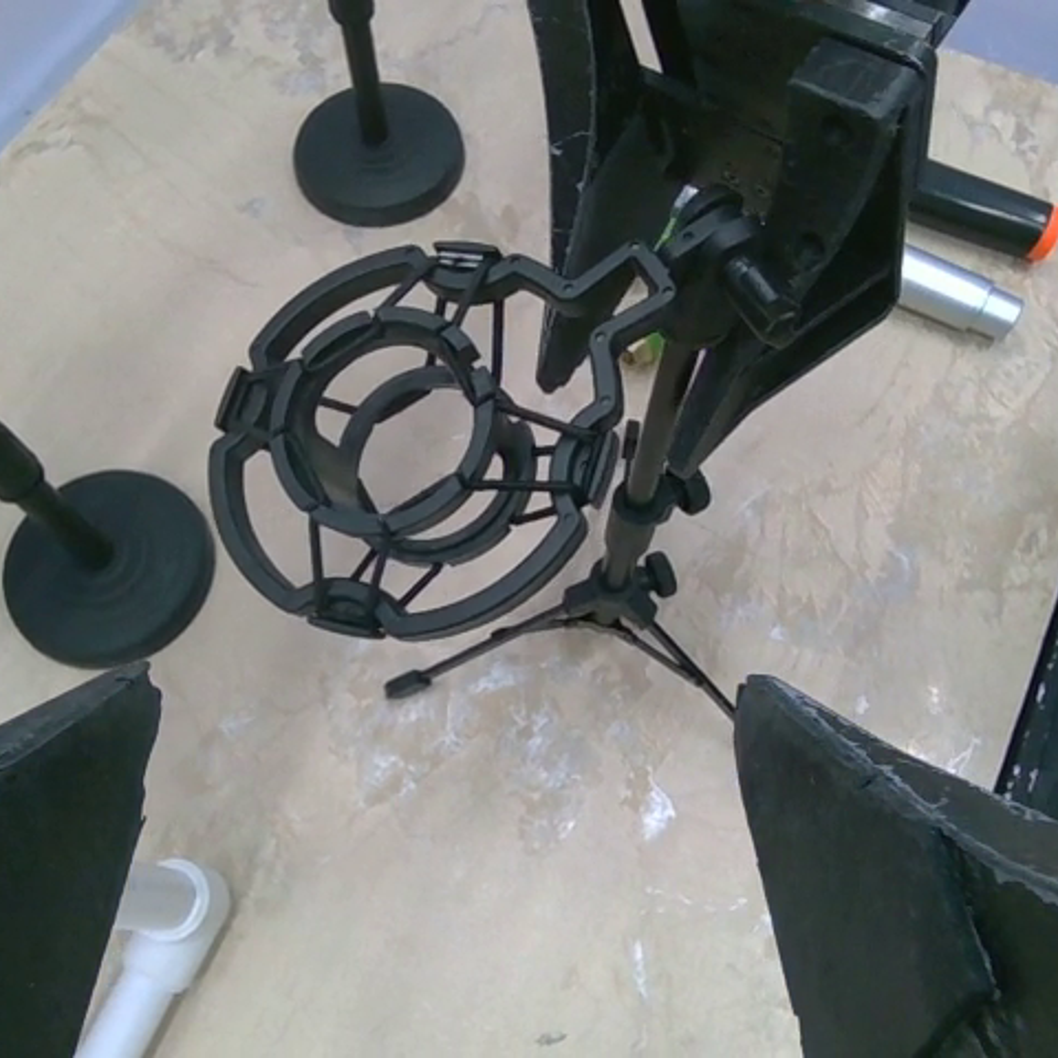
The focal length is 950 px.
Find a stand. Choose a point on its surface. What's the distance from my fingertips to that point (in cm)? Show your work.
Where the fingertips would meet: pixel (446, 693), depth ~ 14.8 cm
Stand: pixel (375, 142), depth ~ 59.8 cm
Forward = object depth - fingertip depth = 59.8 - 14.8 = 45.0 cm
Right of the fingertips ~ -6.9 cm
Down from the fingertips ~ -27.4 cm
Total distance = sqrt(forward**2 + right**2 + down**2) = sqrt(45.0**2 + (-6.9)**2 + (-27.4)**2) = 53.1 cm
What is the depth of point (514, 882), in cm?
44.5
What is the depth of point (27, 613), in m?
0.486
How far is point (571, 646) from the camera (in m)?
0.490
